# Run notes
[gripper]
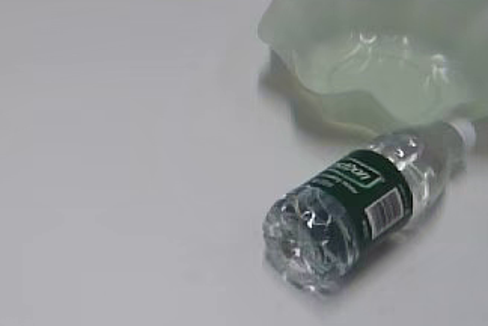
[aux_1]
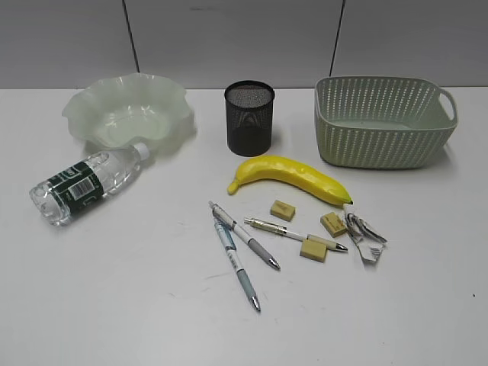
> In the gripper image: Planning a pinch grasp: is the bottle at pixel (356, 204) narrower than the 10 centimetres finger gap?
Yep.
